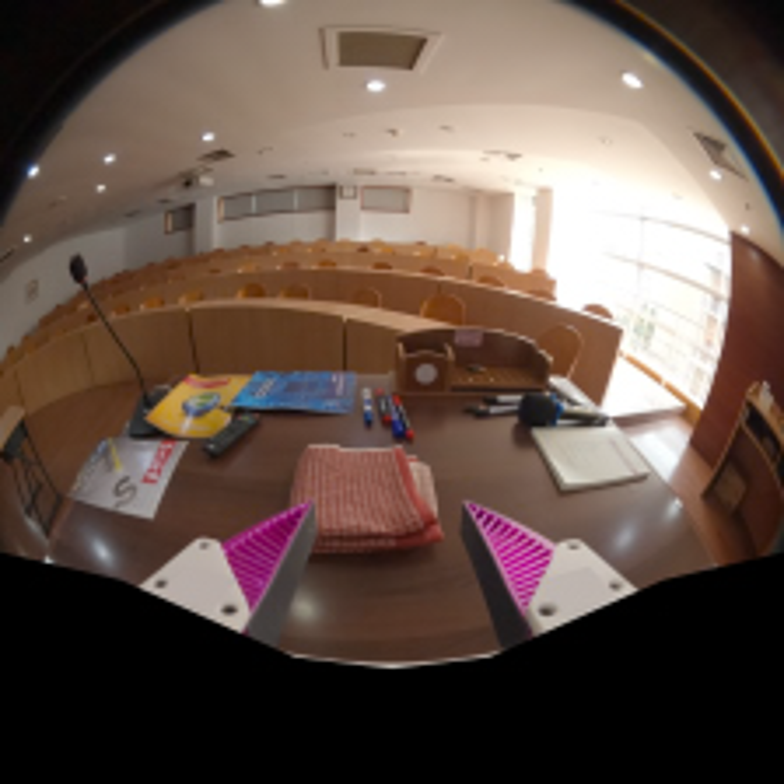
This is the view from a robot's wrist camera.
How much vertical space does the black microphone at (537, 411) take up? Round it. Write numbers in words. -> Two inches
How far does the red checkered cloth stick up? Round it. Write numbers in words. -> Two inches
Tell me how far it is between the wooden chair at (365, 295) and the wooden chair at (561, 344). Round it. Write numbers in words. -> Sixty-eight inches
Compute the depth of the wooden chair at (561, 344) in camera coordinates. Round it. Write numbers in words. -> Eighty-two inches
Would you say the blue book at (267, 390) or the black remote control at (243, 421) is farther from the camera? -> The blue book
